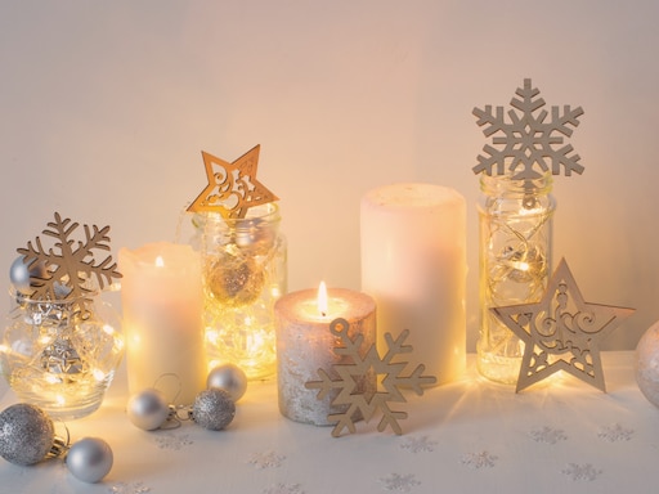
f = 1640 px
Is the carved wooden star at (561, 332) out past 0.59 m from the camera? Answer: yes
Not the pixel distance, the real one: how far is the lit candle with flame at (164, 320) from the spot at (416, 198)? I need it in m. Answer in a sentence. Answer: The lit candle with flame at (164, 320) and the spot at (416, 198) are 0.196 m apart.
Camera-to-lit candle with flame at (164, 320) range? I need it in m. Answer in a sentence. Answer: The photo places the lit candle with flame at (164, 320) at a depth of 1.131 m.
How far away does the glass jar at (510, 263) sit from the point where this was shot? I need it in m. Answer in a sentence. Answer: In this image, the depth of the glass jar at (510, 263) is roughly 1.166 m.
Along the viewing direction, how far away is the white pillar candle at (417, 272)? I need it in m. Answer in a sentence. Answer: Relative to the camera, the white pillar candle at (417, 272) sits at a depth of 1.152 m.
From the camera, how far is the spot at (416, 198)? I need it in m. Answer in a sentence. Answer: Looking through the camera, the spot at (416, 198) is about 1.158 m away.
From the camera, how far is the spot at (328, 107)? I need it in m. Answer in a sentence. Answer: The z-distance from the camera to the spot at (328, 107) is 1.291 m.
Let me know the depth of the spot at (110, 180). I need it in m. Answer in a sentence. Answer: The photo places the spot at (110, 180) at a depth of 1.308 m.
